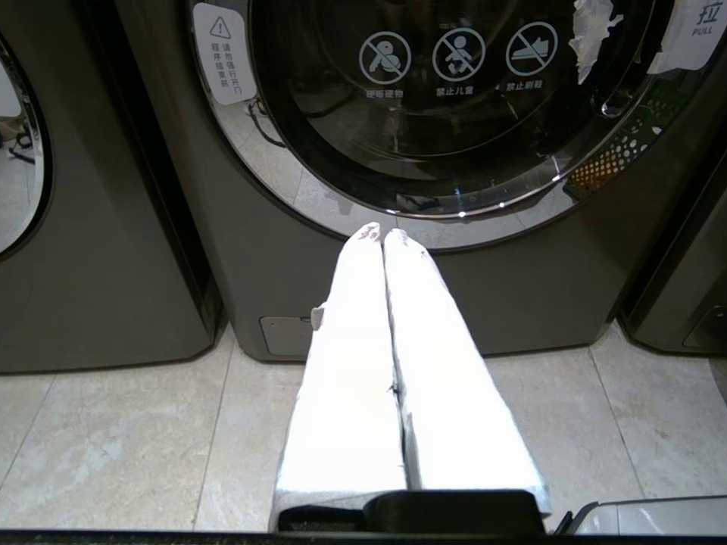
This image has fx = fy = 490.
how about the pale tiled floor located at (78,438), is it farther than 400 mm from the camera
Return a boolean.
True
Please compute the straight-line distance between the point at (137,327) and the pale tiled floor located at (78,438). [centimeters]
approx 21.9 cm
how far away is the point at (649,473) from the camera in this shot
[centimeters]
Maybe 76.7 cm.
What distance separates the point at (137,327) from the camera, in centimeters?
I'd say 82.1 cm.
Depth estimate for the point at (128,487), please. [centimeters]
Depth: 76.1 cm.
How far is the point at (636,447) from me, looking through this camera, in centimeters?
Maybe 79.3 cm.
